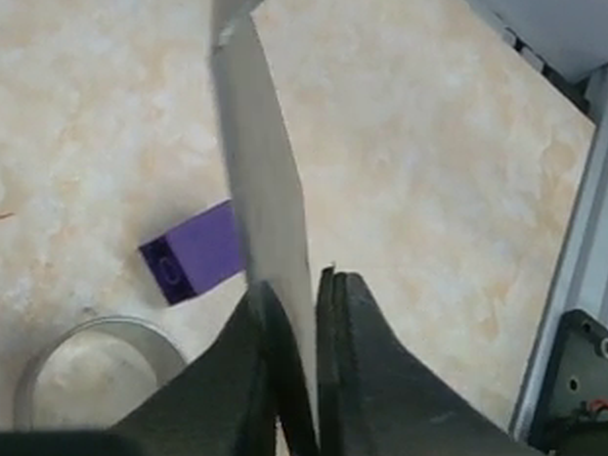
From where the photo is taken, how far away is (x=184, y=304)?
405 mm

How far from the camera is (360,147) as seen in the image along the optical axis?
1.590 ft

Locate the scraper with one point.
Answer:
[259,145]

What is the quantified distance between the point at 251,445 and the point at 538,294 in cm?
47.7

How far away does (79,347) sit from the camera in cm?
37.3

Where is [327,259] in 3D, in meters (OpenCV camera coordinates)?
(0.013, 0.016, 0.454)

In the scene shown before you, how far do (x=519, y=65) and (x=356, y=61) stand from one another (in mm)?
141

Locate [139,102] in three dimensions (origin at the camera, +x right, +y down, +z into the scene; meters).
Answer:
(-0.081, -0.062, 0.415)

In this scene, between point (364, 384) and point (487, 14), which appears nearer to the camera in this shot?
point (364, 384)

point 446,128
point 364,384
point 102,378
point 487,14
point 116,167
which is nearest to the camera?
point 364,384

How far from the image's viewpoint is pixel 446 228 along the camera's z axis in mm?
507

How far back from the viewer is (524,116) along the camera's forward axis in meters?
0.569

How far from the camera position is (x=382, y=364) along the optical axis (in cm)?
10.5

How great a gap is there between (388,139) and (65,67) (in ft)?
0.631

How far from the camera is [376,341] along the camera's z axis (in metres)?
0.115

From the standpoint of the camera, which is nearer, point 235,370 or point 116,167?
point 235,370

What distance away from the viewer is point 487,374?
1.637ft

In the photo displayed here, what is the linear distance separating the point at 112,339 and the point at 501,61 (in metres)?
0.332
